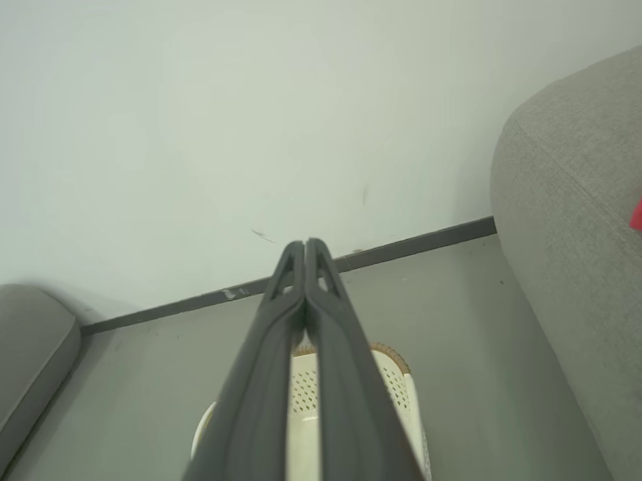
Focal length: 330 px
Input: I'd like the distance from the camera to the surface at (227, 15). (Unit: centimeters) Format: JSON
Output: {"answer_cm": 47}
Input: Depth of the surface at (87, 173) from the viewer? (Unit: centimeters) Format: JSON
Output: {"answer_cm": 67}
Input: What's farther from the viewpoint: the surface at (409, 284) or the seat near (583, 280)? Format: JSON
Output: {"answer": "surface at (409, 284)"}
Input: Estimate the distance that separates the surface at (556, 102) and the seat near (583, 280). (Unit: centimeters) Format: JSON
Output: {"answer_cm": 20}
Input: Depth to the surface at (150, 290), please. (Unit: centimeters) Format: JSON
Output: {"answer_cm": 93}
